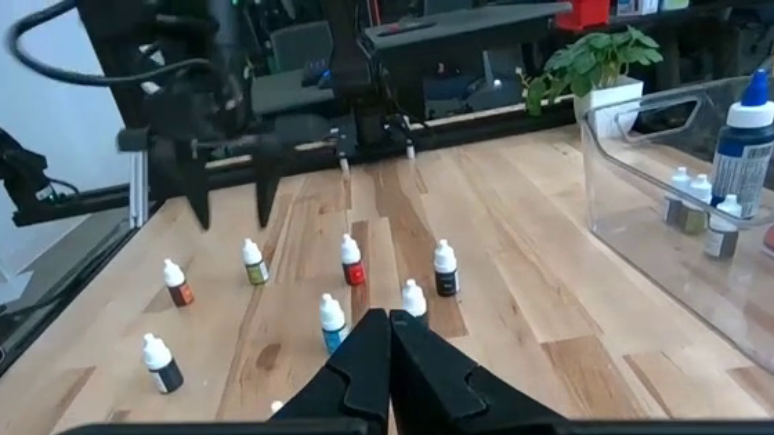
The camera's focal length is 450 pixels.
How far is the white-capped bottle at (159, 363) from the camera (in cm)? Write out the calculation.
Real span: about 4.8 cm
Edge pixels: (145, 335), (174, 390)
Span in the image = sqrt((174 - 145)^2 + (390 - 335)^2) = 62 px
Depth = focal length * real span / span in the image = 450 * 4.8 / 62 = 34.8 cm
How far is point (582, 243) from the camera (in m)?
0.409
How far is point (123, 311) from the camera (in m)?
0.461
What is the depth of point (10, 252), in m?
2.472
